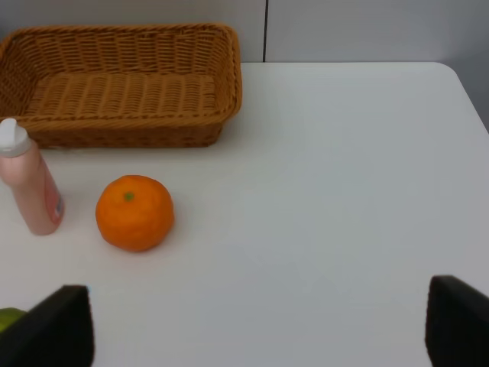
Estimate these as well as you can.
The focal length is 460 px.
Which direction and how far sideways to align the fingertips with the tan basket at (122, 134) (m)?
left 0.136
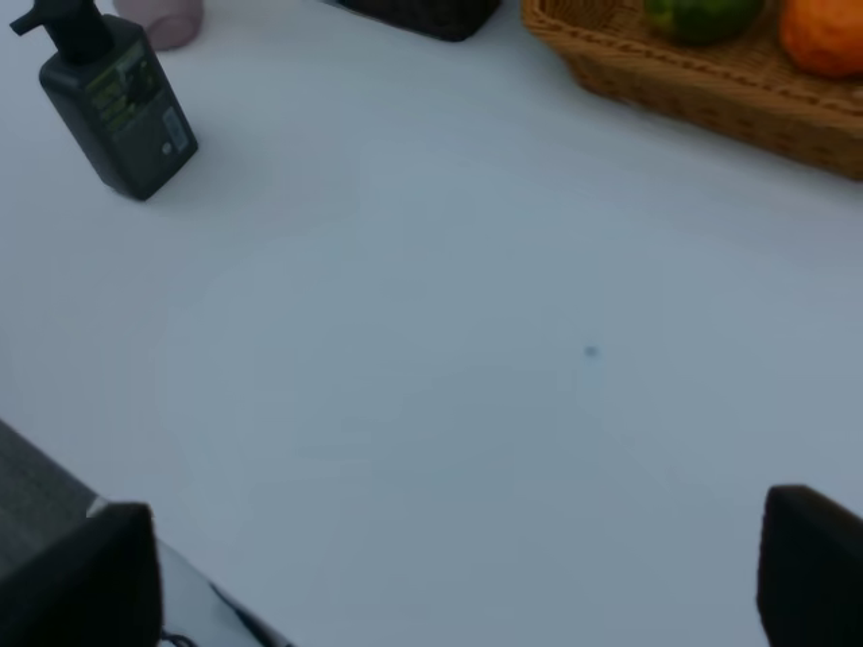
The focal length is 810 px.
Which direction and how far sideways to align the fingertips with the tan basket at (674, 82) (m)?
right 0.141
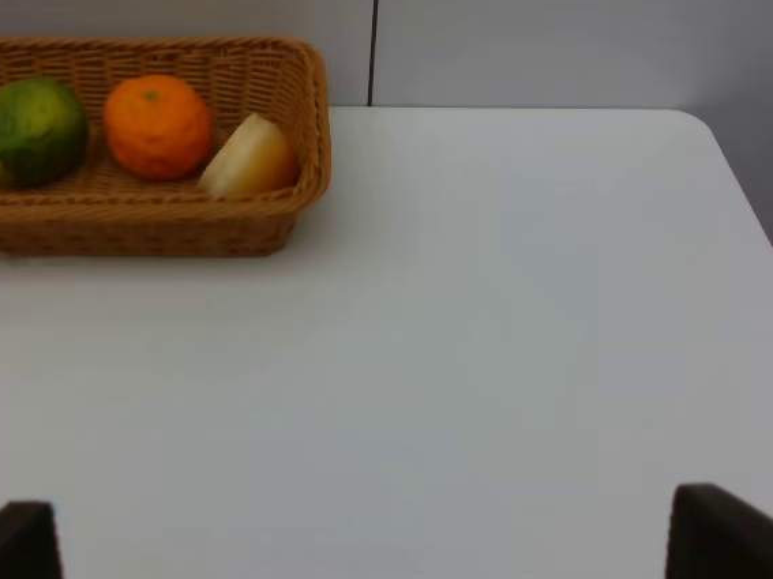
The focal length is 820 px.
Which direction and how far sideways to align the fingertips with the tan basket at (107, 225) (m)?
left 0.140
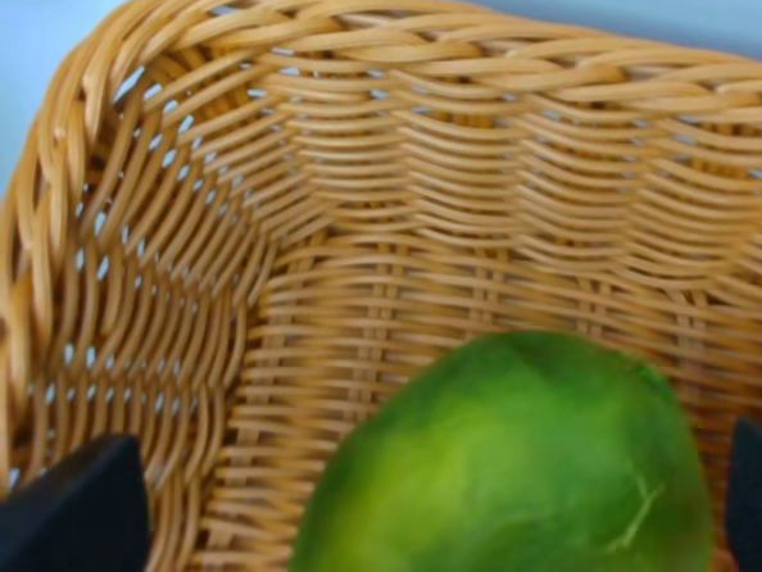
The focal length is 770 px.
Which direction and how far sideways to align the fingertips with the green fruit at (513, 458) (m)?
right 0.012
